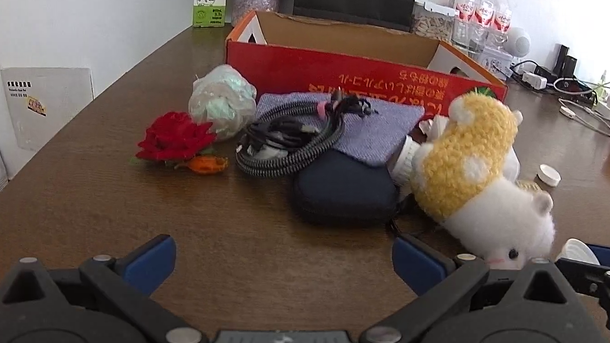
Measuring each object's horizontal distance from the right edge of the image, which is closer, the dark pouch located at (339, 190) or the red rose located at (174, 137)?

The dark pouch

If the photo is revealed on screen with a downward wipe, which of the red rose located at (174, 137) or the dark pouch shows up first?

The red rose

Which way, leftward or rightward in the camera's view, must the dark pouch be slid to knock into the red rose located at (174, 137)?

Leftward

